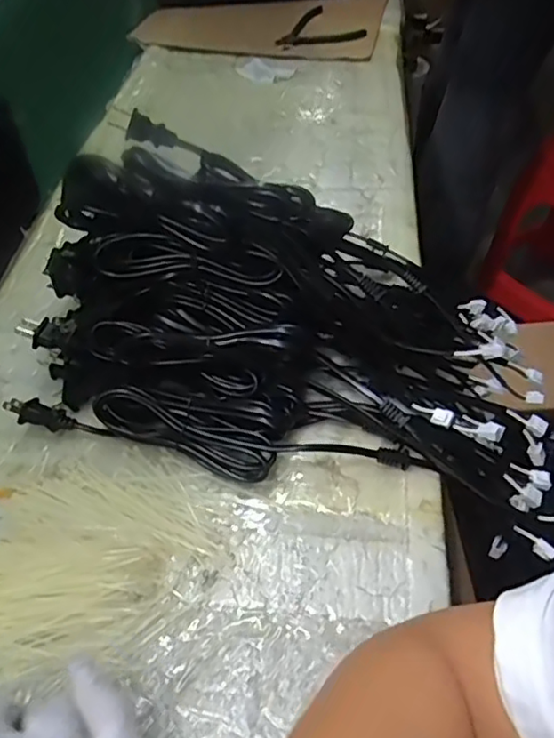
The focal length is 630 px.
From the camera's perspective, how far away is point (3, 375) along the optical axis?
540 millimetres

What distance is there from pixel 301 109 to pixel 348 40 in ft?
0.810

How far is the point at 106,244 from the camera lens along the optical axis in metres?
0.486

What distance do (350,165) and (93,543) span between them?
1.776ft

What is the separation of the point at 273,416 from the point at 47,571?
0.185 metres

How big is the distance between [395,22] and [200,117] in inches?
16.88

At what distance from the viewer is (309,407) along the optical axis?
494 mm

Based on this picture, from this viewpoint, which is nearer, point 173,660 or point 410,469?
point 173,660

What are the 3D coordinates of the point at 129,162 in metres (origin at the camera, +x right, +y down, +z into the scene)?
(-0.115, -0.161, 0.488)

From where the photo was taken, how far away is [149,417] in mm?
478

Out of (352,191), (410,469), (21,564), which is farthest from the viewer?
(352,191)

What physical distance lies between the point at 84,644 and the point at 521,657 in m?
0.254

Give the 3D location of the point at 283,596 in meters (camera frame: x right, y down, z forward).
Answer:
(0.004, 0.146, 0.402)

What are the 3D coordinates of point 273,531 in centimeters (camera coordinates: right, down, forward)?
(-0.2, 11.2, 43.3)

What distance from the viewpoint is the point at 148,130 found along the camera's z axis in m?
0.526

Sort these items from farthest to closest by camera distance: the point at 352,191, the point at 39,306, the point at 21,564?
1. the point at 352,191
2. the point at 39,306
3. the point at 21,564

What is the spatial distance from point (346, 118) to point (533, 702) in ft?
2.508

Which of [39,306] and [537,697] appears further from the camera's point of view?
[39,306]

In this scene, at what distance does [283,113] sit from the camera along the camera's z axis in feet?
2.808

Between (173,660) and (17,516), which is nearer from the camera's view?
(173,660)

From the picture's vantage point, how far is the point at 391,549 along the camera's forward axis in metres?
0.420

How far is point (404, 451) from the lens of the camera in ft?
1.527

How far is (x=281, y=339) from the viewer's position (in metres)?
0.467
